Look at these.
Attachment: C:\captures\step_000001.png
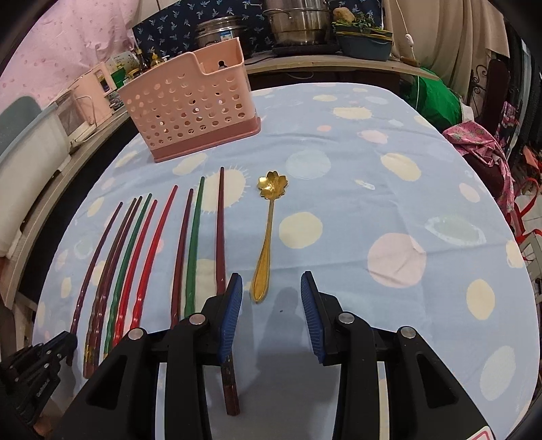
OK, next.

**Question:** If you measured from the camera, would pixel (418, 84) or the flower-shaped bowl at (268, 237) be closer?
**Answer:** the flower-shaped bowl at (268, 237)

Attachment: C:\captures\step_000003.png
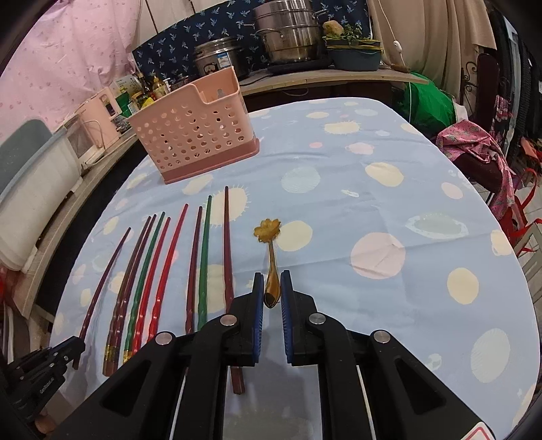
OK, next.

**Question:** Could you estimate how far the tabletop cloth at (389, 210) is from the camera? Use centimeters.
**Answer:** ~18.7 cm

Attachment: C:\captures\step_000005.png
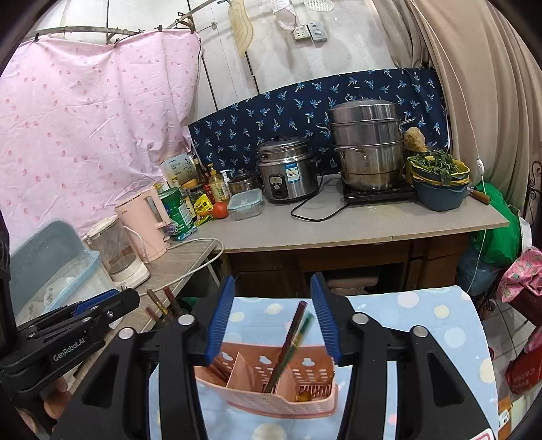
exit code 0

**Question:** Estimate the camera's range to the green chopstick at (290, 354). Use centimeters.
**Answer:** ~20.9 cm

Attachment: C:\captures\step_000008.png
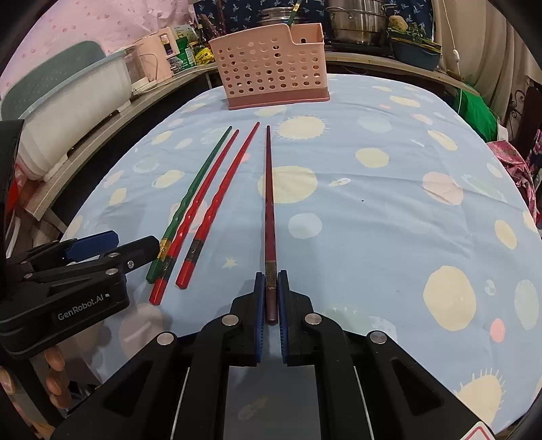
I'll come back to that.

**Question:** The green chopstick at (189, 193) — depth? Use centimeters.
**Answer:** ~19.9 cm

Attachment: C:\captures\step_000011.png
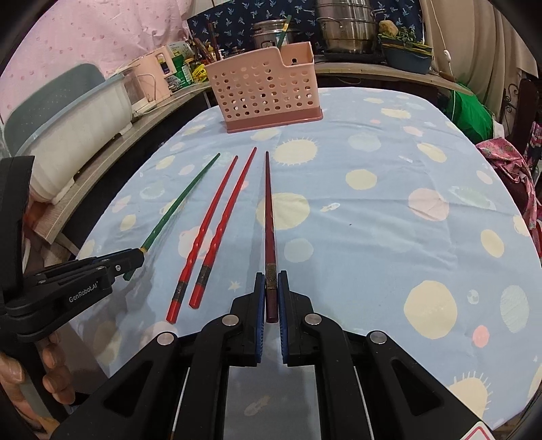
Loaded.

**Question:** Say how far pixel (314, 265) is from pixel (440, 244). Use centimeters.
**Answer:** ~11.7 cm

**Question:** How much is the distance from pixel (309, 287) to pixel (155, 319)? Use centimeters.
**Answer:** ~14.2 cm

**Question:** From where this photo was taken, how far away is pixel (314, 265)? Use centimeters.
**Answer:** ~16.3 cm

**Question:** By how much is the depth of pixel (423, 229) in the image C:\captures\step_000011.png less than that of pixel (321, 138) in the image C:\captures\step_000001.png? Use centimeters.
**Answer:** 8.8 cm

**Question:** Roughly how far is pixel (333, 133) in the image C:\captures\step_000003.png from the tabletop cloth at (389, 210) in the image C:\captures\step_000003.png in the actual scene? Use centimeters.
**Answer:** ~18.9 cm

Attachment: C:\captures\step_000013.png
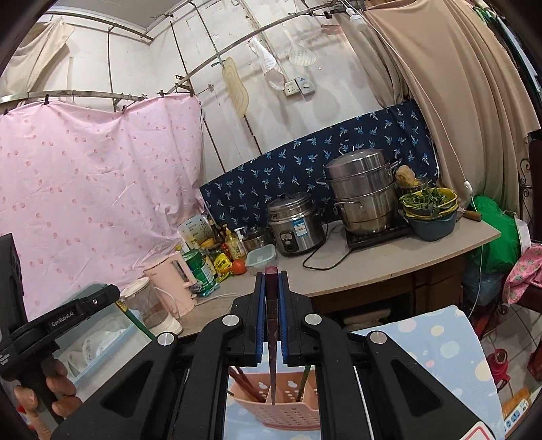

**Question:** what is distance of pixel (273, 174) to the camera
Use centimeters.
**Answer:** ~119.1 cm

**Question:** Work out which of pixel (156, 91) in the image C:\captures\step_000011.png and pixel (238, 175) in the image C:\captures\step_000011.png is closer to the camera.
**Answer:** pixel (238, 175) in the image C:\captures\step_000011.png

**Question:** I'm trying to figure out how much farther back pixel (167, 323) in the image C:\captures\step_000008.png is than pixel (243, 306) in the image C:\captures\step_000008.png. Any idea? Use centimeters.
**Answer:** ~3.6 cm

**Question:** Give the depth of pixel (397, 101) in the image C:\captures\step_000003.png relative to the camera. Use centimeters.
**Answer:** ~70.7 cm

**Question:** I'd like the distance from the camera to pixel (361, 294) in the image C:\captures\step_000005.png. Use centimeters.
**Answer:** ~107.1 cm

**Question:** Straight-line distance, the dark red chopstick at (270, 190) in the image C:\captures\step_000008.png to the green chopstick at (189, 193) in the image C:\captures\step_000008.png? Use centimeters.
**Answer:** ~8.4 cm

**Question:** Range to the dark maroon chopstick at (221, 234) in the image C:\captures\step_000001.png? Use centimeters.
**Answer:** ~17.9 cm

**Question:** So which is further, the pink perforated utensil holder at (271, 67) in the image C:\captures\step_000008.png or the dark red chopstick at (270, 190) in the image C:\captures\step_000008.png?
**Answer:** the pink perforated utensil holder

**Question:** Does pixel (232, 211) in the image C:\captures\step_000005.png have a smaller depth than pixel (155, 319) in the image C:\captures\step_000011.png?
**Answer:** no

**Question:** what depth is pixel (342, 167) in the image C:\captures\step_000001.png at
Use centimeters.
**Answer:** ~20.2 cm

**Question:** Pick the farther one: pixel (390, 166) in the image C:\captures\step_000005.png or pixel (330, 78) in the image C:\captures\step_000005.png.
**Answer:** pixel (330, 78) in the image C:\captures\step_000005.png

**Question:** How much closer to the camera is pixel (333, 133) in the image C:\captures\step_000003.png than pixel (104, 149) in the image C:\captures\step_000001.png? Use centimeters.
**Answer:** 20.1 cm

